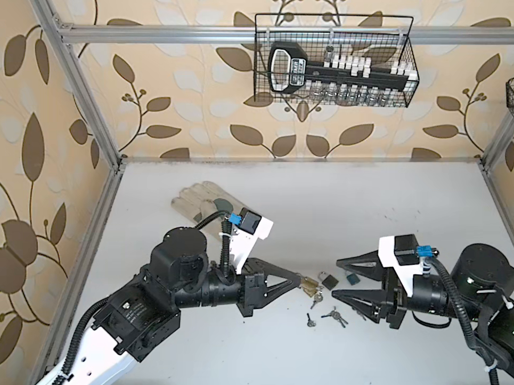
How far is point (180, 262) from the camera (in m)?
0.491
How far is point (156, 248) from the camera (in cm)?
49.0
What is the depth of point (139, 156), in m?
1.270
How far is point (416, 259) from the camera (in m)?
0.501
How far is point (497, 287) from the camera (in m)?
0.469
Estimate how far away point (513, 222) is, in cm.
114.0
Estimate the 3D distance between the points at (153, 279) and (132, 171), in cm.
79.8
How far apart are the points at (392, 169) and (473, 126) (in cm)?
26.2
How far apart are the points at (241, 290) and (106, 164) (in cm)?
88.3
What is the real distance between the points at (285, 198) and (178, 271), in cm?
66.5
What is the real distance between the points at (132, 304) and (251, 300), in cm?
15.4
